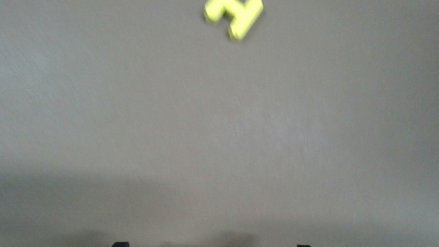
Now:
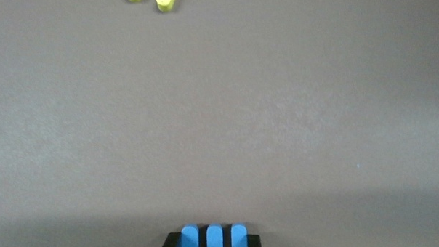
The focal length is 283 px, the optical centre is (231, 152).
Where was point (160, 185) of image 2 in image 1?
[188, 194]
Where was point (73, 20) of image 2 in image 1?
[148, 22]
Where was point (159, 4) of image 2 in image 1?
[231, 33]
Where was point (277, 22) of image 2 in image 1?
[325, 80]
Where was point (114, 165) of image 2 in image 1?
[151, 164]
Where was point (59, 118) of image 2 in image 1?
[112, 108]
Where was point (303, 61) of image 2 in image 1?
[337, 119]
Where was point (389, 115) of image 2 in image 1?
[392, 185]
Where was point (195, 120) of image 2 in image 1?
[233, 144]
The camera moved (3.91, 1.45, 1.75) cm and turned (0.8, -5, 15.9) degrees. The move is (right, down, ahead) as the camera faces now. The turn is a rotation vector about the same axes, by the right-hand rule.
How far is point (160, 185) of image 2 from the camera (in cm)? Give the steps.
Same point in image 1: (188, 194)
Lens distortion: small
With the camera's turn undone = (188, 194) rotated by (-0.8, 5, -15.9) degrees = (226, 204)
Disparity in x = 226 - 160 = 66 px
Pixels from centre = 226 - 231 = -5 px
Depth = (focal length * move right - pixels from centre * move ahead) / disparity = (283 * 3.91 - (-5) * 1.75) / 66 = (1106.53 - (-8.75)) / 66 = 1115.28 / 66 = 16.9 cm
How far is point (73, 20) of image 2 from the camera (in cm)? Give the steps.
Same point in image 1: (148, 22)
Lens distortion: small
With the camera's turn undone = (148, 22) rotated by (-0.8, 5, -15.9) degrees = (144, 53)
Disparity in x = 144 - 73 = 71 px
Pixels from centre = 144 - 231 = -87 px
Depth = (focal length * move right - pixels from centre * move ahead) / disparity = (283 * 3.91 - (-87) * 1.75) / 71 = (1106.53 - (-152.25)) / 71 = 1258.78 / 71 = 17.7 cm
